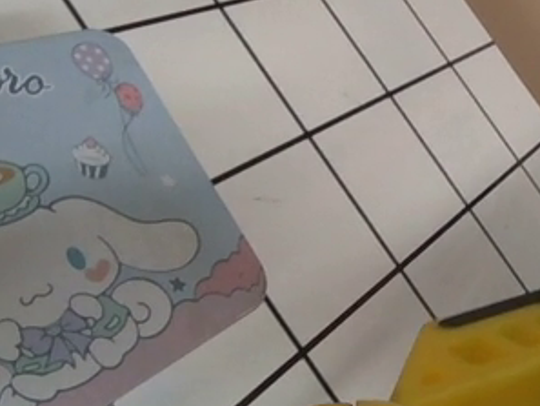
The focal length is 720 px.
Q1. Pixel column 248, row 372 further away than pixel column 404, row 248?
a) No
b) Yes
A1. a

Q2. Give the 3D distance separating pixel column 462, row 317 and pixel column 248, row 372.
a) 0.074 m
b) 0.218 m
c) 0.043 m
d) 0.127 m
A2. b

Q3. Which sits closer to the camera, pixel column 199, row 363 or pixel column 255, row 268, in this frame?
a) pixel column 255, row 268
b) pixel column 199, row 363
A3. a

Q4. At what distance from the camera does pixel column 462, row 317 appear?
a) 0.145 m
b) 0.264 m
A4. a

Q5. I need to know which of pixel column 262, row 386 and pixel column 91, row 141 is farther from the camera.
a) pixel column 91, row 141
b) pixel column 262, row 386
A5. b

Q6. Work out how far pixel column 199, row 363 is from pixel column 262, row 386.
a) 0.017 m
b) 0.035 m
A6. b

Q7. how far between pixel column 404, row 248 and pixel column 255, row 268
a) 0.335 m
b) 0.190 m
A7. b

